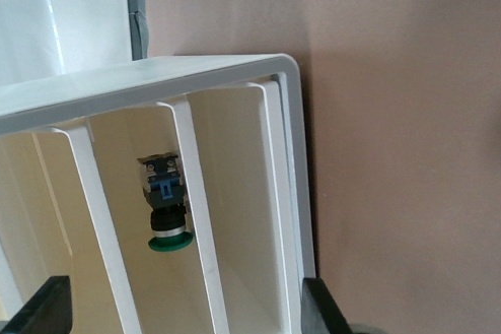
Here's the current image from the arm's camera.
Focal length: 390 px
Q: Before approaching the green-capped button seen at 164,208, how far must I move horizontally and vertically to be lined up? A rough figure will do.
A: 0.03 m to the left, 0.00 m up
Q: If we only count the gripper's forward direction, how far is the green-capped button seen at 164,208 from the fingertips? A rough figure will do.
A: Approximately 0.16 m
